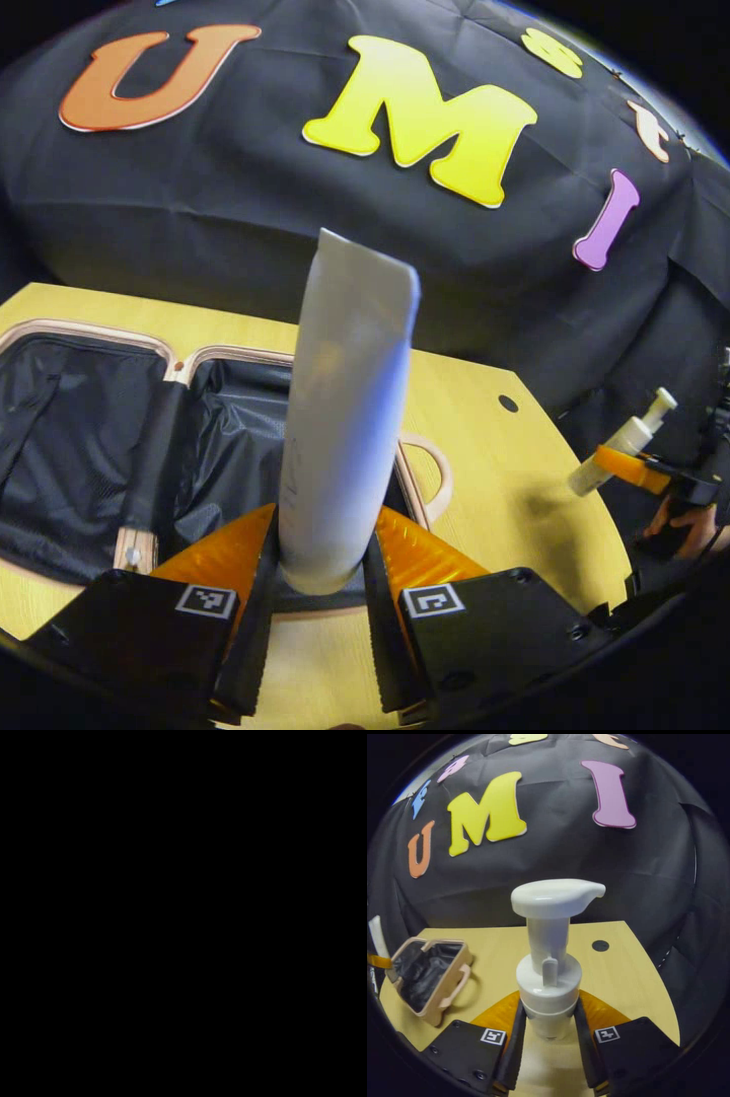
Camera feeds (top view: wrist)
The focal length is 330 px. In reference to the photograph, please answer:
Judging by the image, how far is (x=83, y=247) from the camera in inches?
12.87

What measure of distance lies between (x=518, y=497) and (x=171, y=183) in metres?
0.713

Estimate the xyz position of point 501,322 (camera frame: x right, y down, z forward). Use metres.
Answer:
(0.298, -0.102, 0.645)

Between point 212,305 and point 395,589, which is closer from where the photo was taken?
point 395,589

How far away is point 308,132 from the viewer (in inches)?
12.72

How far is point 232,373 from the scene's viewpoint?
337 millimetres

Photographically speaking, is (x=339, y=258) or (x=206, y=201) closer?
(x=339, y=258)

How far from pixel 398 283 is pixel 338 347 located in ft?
0.069

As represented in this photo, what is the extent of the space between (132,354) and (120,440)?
12.1 cm

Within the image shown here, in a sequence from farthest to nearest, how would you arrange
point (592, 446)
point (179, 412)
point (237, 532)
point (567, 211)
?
point (592, 446) → point (567, 211) → point (179, 412) → point (237, 532)

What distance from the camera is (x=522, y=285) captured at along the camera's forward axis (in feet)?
1.911

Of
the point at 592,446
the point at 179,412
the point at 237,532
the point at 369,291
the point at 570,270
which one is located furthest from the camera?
the point at 592,446

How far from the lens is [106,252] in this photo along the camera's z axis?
350 mm

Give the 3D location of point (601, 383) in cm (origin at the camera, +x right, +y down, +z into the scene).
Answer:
(78.7, 6.6, 85.7)

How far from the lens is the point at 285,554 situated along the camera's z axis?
3.95 inches

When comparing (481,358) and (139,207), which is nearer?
(139,207)

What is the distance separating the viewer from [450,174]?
0.402 m

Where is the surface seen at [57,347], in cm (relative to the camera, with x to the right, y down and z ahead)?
(-32.4, -2.2, 22.4)

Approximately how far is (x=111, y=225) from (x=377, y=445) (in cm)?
51.9

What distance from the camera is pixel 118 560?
0.114 meters

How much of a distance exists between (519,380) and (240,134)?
2.680 feet

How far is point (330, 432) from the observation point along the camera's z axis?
7.5 centimetres

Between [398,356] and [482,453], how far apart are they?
452mm
